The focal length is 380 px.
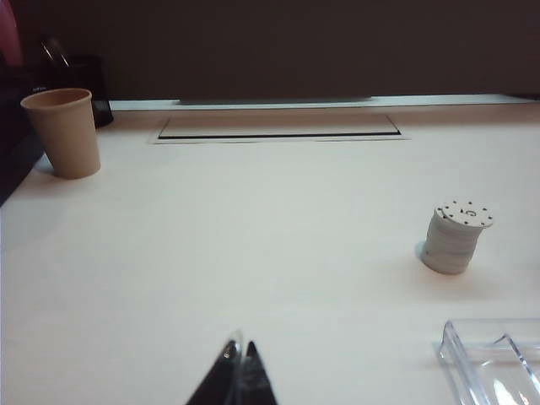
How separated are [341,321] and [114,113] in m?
0.59

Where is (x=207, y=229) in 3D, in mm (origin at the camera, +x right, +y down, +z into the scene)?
(-70, 26, 384)

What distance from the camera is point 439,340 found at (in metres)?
0.27

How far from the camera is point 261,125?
632 millimetres

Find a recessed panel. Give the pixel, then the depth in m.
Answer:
(278,126), 0.623 m

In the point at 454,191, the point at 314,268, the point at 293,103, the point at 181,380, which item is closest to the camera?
the point at 181,380

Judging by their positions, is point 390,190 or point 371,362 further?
point 390,190

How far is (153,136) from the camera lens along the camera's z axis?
23.52 inches

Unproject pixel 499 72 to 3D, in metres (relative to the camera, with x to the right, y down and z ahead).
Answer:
(0.384, -0.227, 0.664)

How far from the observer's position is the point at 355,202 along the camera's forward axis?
1.388 feet

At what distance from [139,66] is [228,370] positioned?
66.4 cm

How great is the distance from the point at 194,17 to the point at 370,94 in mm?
322

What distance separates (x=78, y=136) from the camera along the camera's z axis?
45.4 centimetres

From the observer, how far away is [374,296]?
0.996 feet

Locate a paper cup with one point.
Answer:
(62, 132)

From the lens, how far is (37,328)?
0.28 metres

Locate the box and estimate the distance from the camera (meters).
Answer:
(494, 364), 0.250 meters

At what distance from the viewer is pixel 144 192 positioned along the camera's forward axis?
447mm

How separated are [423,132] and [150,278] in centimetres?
46.6

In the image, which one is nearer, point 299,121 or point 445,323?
point 445,323
